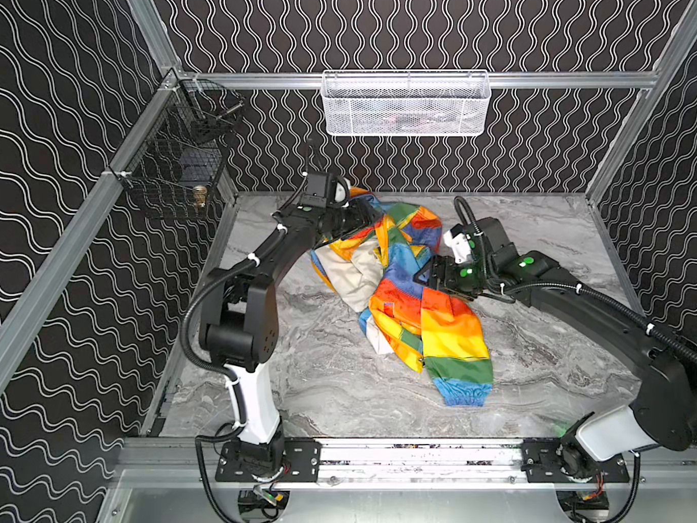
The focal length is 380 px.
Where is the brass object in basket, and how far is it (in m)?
(200, 190), 0.820 m
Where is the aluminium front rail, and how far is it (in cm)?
(376, 466), 76.2 cm
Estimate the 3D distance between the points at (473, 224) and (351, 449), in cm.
52.8
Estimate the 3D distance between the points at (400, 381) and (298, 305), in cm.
32.2
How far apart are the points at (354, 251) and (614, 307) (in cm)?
66.6
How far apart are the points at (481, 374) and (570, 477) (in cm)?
24.3
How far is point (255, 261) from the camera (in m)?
0.544
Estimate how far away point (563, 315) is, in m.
0.543
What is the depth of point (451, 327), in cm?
89.6
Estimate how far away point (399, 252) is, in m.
0.943
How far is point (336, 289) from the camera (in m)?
0.989
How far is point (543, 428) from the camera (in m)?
0.801
